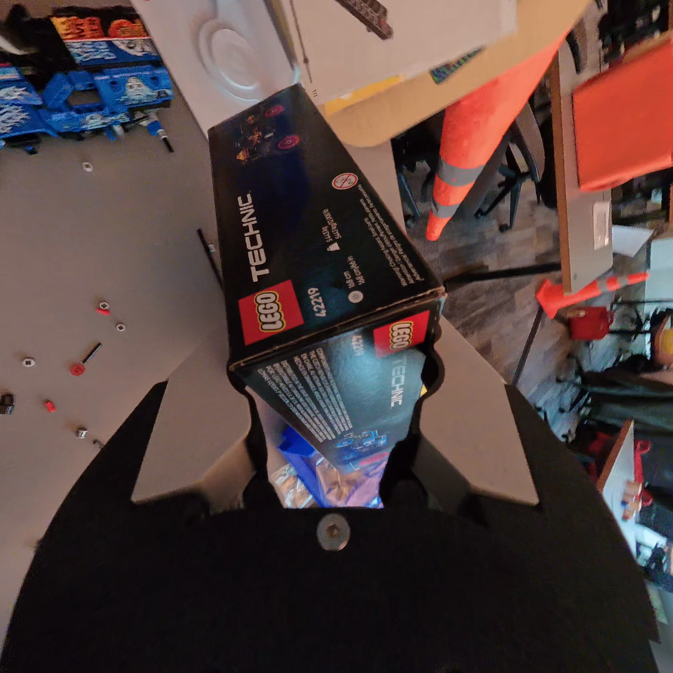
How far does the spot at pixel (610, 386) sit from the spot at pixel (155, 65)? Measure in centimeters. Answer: It comes to 389.2 centimeters.
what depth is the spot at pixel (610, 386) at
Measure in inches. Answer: I'd say 109.6 inches.
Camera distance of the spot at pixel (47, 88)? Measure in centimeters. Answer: That's 21.8 centimeters.
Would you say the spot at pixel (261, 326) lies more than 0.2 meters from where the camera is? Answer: no
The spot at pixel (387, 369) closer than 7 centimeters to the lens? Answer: no
